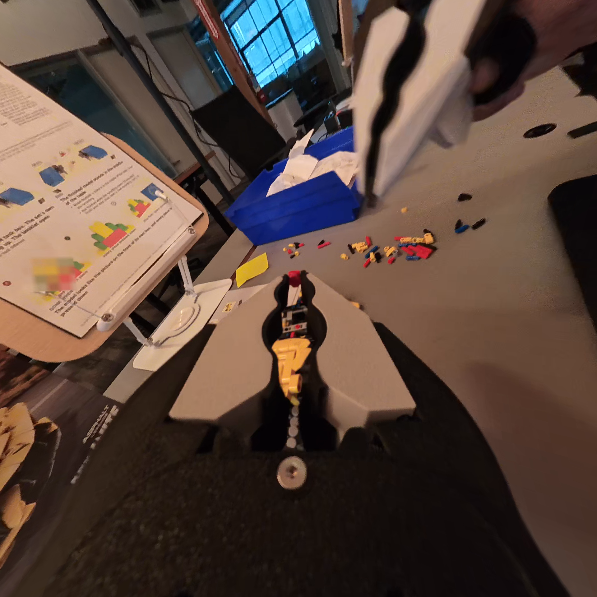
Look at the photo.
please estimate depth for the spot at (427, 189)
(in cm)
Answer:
Approximately 41.0 cm.
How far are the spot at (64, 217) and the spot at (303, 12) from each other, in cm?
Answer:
About 720.4 cm.
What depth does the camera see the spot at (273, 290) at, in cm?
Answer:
The depth is 11.6 cm.
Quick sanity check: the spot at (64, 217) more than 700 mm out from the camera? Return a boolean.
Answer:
False
